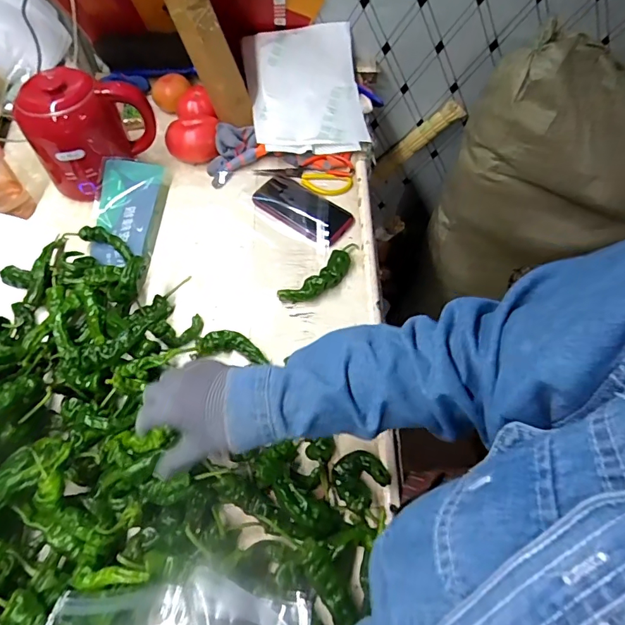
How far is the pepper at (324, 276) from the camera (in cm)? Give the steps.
Edges: (281, 302), (353, 248)
Actual size across the view ≈ 13.5 cm
Size in the image = √((353 - 281)² + (302 - 248)²) = 90 px
Focal length ≈ 450 px
Distance from the camera = focal length · actual size / size in the image = 450 · 13.5 / 90 = 67.5 cm
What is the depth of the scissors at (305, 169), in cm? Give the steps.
Edges: (257, 171), (354, 167)
Actual size across the view ≈ 17.7 cm
Size in the image = √((354 - 257)² + (171 - 167)²) = 97 px
Distance from the camera = focal length · actual size / size in the image = 450 · 17.7 / 97 = 82.1 cm
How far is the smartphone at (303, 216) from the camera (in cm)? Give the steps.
Edges: (260, 187), (343, 235)
Actual size across the view ≈ 16.5 cm
Size in the image = √((343 - 260)² + (235 - 187)²) = 96 px
Distance from the camera = focal length · actual size / size in the image = 450 · 16.5 / 96 = 77.3 cm
